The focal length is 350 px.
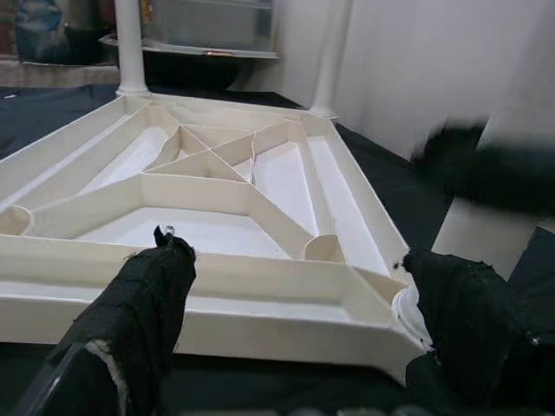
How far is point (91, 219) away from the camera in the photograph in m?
0.250

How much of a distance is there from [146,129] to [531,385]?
0.518 metres

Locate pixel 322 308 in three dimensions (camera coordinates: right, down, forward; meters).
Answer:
(0.025, 0.059, 0.209)

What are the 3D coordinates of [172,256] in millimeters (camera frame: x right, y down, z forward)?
(-28, 12, 90)

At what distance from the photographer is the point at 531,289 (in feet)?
0.917

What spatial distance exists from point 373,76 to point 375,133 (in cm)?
9.4

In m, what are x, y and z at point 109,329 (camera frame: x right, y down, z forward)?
(-0.029, 0.021, 0.060)

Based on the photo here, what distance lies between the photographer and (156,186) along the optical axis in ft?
0.933

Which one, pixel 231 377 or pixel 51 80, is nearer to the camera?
pixel 231 377

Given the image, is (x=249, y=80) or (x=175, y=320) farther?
(x=249, y=80)

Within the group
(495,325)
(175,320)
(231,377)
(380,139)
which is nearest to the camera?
(495,325)

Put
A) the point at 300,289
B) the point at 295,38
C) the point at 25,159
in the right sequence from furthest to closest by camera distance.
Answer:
the point at 295,38 > the point at 25,159 > the point at 300,289

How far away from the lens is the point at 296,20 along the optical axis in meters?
0.755

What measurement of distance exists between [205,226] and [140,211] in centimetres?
5.6

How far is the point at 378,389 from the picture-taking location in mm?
164

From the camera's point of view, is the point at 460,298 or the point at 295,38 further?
the point at 295,38

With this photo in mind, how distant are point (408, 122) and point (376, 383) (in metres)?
0.461

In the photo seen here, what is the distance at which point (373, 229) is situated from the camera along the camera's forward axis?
0.286m

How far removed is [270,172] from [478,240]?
0.276 metres

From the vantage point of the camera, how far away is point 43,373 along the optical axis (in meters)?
0.054

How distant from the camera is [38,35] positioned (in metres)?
0.869

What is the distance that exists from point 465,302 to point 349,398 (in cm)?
10.5

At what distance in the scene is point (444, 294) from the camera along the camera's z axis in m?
0.085
